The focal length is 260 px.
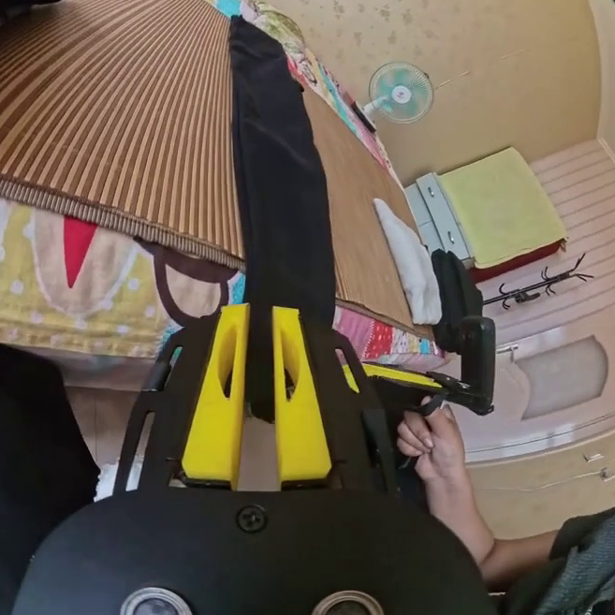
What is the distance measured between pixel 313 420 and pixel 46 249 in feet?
0.563

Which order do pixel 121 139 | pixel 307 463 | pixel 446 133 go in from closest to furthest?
pixel 307 463
pixel 121 139
pixel 446 133

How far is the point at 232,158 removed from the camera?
0.275 meters

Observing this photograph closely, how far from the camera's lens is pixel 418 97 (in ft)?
3.778

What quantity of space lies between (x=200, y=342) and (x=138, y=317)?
4.01 inches

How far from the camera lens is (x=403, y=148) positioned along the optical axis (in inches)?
73.48

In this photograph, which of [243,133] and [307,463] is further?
[243,133]

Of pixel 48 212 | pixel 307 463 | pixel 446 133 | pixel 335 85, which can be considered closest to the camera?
pixel 307 463

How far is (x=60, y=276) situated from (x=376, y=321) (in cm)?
44.9

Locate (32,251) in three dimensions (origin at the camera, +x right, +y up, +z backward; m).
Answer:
(-0.157, 0.035, -0.097)

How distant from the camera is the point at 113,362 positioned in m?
0.168

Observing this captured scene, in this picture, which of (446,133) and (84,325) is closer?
(84,325)

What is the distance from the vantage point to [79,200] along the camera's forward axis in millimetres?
118

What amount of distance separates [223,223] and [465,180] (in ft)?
8.347

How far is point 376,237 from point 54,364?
2.179ft

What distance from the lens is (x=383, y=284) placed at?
567mm

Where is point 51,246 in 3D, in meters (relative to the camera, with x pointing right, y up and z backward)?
(-0.150, 0.038, -0.107)

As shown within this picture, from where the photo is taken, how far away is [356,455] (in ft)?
0.216

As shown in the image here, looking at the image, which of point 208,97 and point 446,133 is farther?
point 446,133

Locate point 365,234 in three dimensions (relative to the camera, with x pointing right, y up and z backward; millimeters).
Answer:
(131, 161, -574)

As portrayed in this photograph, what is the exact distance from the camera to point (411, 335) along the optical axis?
649 millimetres

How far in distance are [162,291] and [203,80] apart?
33.5cm

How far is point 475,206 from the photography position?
192.8 cm
